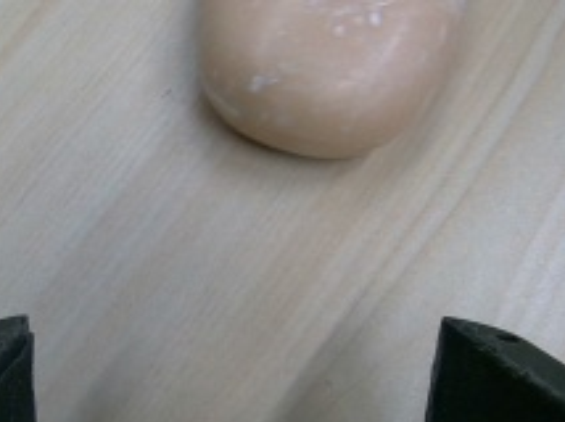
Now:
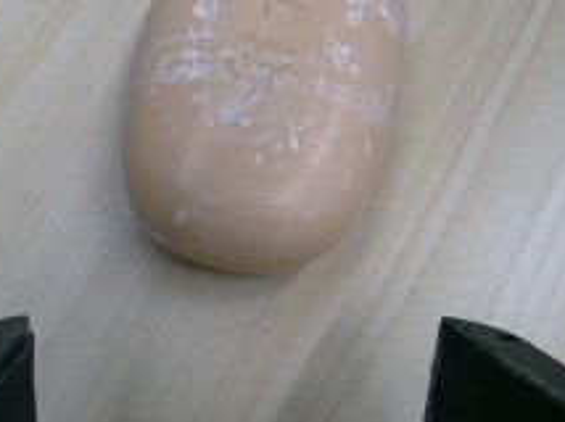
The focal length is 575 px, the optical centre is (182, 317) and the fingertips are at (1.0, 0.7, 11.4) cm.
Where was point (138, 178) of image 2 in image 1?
[216, 45]
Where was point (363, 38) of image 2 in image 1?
out of view
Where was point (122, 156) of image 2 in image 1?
[197, 33]
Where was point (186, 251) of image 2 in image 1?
[255, 125]
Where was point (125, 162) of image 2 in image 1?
[201, 35]
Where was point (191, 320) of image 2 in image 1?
[250, 201]
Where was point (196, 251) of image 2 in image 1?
[267, 124]
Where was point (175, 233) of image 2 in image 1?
[249, 101]
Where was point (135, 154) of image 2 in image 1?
[215, 22]
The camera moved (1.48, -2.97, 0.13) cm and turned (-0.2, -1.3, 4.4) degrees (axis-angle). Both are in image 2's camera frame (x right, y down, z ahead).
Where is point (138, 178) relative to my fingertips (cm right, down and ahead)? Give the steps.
In image 1: (216, 45)
Lens distortion: small
Corrected for the turn = (216, 45) rotated by (0.2, 1.3, -4.4) degrees = (208, 40)
Shift in y = 40 - 178 = -138 px
Pixels from centre = 40 - 317 = -277 px
Depth = (focal length × move down - pixels from centre × move ahead) / shift = (575 × (-2.97) - (-277) × 0.13) / (-138) = (-1707.75 - (-36.01)) / (-138) = -1671.74 / (-138) = 12.1 cm
Right of the camera = (x - centre x) × depth / focal length = (138 - 182) × 12.1 / 575 = -0.9 cm
Down from the camera = (y - centre y) × depth / focal length = (178 - 317) × 12.1 / 575 = -2.9 cm
Offset = (right, down, depth) - fingertips = (-0.9, -2.9, 12.1) - (1.0, 0.7, 11.4) = (-1.9, -3.6, 0.7) cm
Between the fingers? no
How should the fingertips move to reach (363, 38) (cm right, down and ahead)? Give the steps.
In image 1: out of view, so can't triangulate
Depth ≈ 11.9 cm
Right of the camera = (x - centre x) × depth / focal length = (363 - 182) × 11.9 / 575 = 3.7 cm
Down from the camera = (y - centre y) × depth / focal length = (38 - 317) × 11.9 / 575 = -5.8 cm
Offset = (right, down, depth) - fingertips = (3.7, -5.8, 11.9) - (1.0, 0.7, 11.4) = (2.7, -6.5, 0.5) cm
Between the fingers? no
